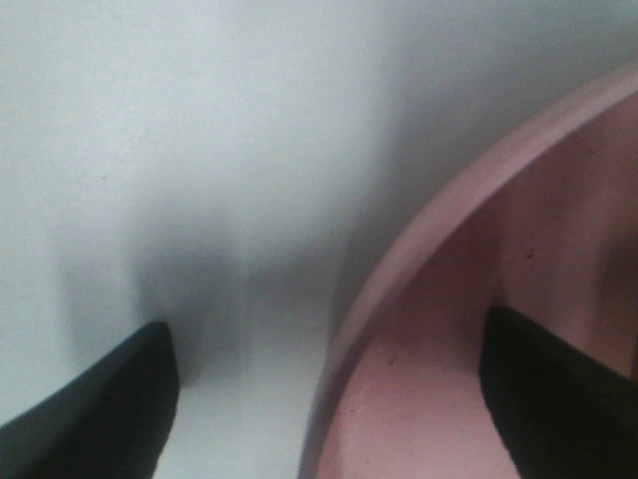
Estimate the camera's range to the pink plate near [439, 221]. approximately 10.8 centimeters
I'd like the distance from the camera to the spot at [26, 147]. approximately 9.7 centimeters
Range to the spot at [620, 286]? approximately 11.8 centimeters
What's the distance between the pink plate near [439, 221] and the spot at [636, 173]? approximately 4.4 centimeters
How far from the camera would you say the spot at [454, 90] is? approximately 10.2 centimeters
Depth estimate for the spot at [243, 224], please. approximately 10.6 centimeters
